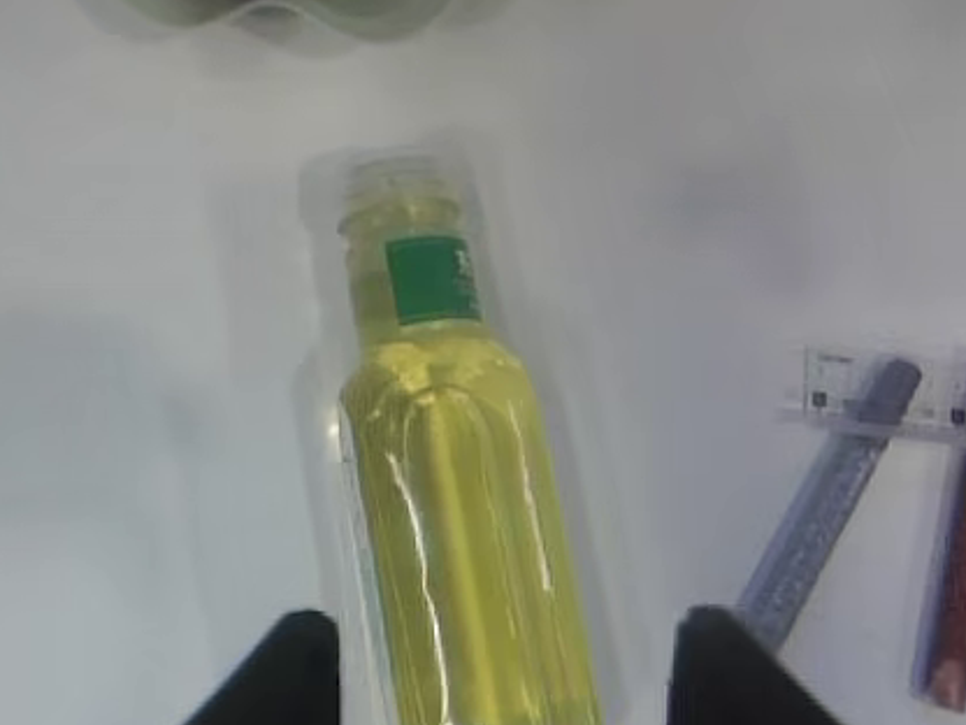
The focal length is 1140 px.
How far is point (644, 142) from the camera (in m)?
0.42
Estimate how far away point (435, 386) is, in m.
0.34
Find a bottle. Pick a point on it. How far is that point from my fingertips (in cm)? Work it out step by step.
Where the fingertips would meet: at (508, 689), depth ≈ 12.0 cm
Bottle: at (472, 586), depth ≈ 33.1 cm
Ahead = object depth − fingertip depth = 33.1 − 12.0 = 21.1 cm
Right of the fingertips ≈ -0.6 cm
Down from the fingertips ≈ 2.6 cm
Total distance = √(ahead² + right² + down²) = √(21.1² + (-0.6)² + 2.6²) = 21.3 cm
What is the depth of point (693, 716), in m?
0.11
